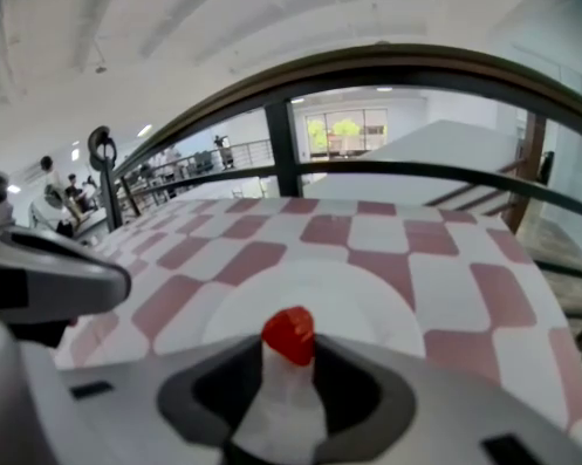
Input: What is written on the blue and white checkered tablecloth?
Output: The checkered surface is reddish-pink and white, not blue and white, and no writing can be seen on it.
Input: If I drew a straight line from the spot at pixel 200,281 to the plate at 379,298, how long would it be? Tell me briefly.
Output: roughly 19.1 centimeters
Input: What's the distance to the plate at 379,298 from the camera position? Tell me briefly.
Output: 13.2 centimeters or so.
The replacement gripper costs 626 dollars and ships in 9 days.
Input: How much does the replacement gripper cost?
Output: 626 dollars
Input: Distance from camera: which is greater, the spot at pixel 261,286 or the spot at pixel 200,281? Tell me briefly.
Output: The spot at pixel 200,281 is the more distant one.
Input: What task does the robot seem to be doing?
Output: It seems to be picking up a small red item from a white plate or placing it there.
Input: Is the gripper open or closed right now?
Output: It looks mostly closed, with its fingertips close together around a small red object.
